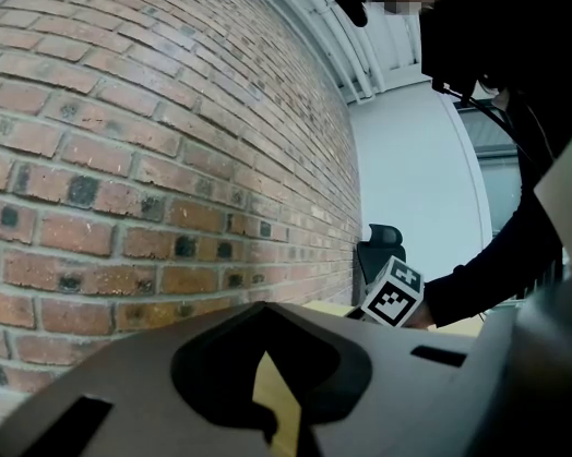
What's the depth of point <157, 218> in this frame? -> ~21.4 centimetres
Estimate the distance between the camera and point <369, 248>. -> ~118.3 centimetres
What's the z-distance of point <226, 108> from the camera? -> ~32.5 centimetres
Give the depth of point <343, 206> relative to the camera. -> ~101.8 centimetres
Estimate the distance between the camera and point <372, 111>. -> ~156.2 centimetres
What's the distance to point <140, 200> from the camera position? -> ~19.1 centimetres
How much distance separates the camera from point <250, 125>? -> ~38.8 centimetres
